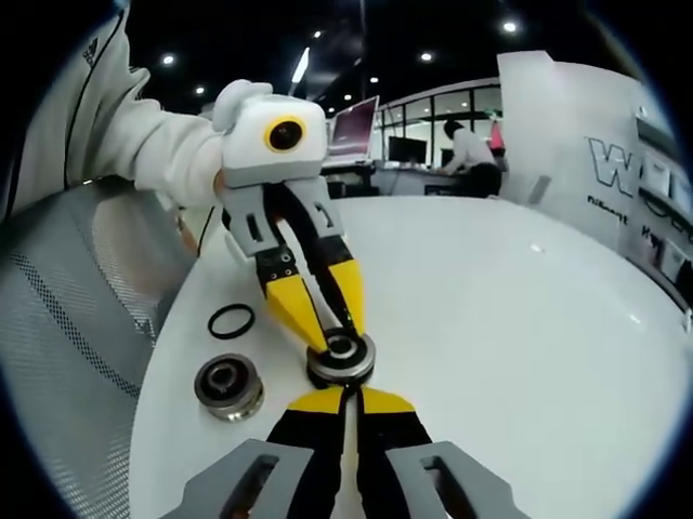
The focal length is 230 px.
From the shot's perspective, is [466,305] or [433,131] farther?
[433,131]

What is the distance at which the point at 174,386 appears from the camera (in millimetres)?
112

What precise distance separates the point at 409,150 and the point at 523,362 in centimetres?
292.6

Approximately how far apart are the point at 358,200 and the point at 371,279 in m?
0.447

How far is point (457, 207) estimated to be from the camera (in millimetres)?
615

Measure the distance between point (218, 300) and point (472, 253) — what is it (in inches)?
13.30

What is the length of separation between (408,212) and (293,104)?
1.484 ft

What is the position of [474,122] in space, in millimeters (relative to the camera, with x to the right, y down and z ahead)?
(1981, -2425, 2591)

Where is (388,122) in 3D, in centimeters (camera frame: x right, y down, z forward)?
(91.6, -360.9, 443.0)

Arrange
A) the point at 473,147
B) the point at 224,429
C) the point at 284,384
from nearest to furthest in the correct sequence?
the point at 224,429, the point at 284,384, the point at 473,147

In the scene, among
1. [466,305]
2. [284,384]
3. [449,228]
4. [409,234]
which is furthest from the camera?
[449,228]

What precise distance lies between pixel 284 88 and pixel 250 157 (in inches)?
188.76

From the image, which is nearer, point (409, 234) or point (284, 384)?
point (284, 384)

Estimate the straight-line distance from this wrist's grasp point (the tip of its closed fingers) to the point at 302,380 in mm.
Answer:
34

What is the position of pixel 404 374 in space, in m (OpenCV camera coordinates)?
(0.036, 0.063, 0.134)

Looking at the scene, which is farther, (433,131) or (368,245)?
(433,131)

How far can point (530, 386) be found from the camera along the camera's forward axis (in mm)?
108

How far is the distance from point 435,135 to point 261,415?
182.10 inches

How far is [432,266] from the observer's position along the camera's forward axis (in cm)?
26.6

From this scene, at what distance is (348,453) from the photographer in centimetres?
8.9

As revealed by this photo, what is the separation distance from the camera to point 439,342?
157mm

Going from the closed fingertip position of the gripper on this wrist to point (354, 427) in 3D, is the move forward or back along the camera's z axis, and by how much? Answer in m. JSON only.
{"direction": "back", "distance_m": 0.023}

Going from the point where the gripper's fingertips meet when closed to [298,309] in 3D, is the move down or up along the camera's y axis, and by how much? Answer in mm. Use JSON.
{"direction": "up", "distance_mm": 43}

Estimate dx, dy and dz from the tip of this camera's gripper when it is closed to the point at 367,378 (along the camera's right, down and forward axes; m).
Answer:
(0.007, -0.001, 0.001)

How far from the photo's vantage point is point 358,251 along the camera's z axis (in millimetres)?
304

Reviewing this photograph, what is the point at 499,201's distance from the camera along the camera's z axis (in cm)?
84.0

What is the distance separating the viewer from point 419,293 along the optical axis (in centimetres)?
21.5
